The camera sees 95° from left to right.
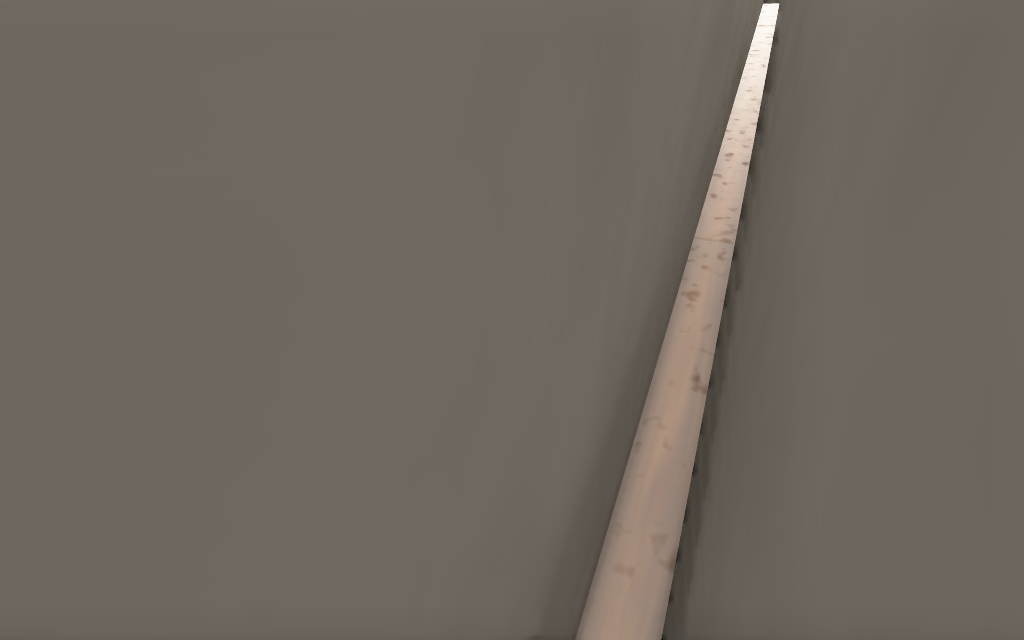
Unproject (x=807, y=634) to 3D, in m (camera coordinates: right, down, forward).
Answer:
(0.078, 0.083, 0.124)

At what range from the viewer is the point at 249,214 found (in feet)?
0.202

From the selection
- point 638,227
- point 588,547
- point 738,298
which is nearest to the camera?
point 638,227

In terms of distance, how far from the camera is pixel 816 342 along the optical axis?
0.603 feet

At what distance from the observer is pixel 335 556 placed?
95mm

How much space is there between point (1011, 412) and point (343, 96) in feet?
0.355

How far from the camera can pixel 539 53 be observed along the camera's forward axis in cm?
13.2

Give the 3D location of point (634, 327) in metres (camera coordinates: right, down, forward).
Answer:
(0.122, 0.007, 0.472)

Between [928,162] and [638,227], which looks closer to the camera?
[928,162]

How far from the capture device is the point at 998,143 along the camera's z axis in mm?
88

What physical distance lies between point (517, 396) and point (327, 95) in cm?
13.0

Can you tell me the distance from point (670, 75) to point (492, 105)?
0.946ft

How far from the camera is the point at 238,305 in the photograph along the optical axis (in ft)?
0.207

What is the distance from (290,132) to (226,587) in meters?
0.068

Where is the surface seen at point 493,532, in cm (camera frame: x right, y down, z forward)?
(-0.7, 8.5, 18.8)

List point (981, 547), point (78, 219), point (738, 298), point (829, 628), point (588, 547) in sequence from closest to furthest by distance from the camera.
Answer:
point (78, 219) → point (981, 547) → point (829, 628) → point (588, 547) → point (738, 298)

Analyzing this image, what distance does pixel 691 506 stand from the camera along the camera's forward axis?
0.613 m

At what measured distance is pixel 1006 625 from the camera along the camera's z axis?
0.060 meters

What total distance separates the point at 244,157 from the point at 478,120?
6.2 cm

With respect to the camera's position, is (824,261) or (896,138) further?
(824,261)

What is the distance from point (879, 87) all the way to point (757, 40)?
3048 mm

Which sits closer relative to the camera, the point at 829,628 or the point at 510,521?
the point at 829,628

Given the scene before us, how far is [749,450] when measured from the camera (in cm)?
27.7
